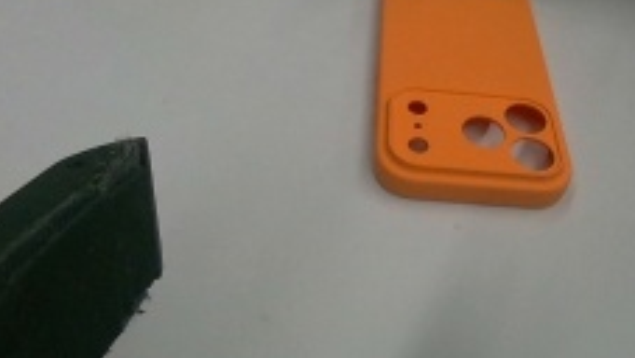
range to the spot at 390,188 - 22 centimetres
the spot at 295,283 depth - 20 centimetres
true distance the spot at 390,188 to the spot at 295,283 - 5 centimetres
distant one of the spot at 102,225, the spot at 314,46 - The spot at 314,46
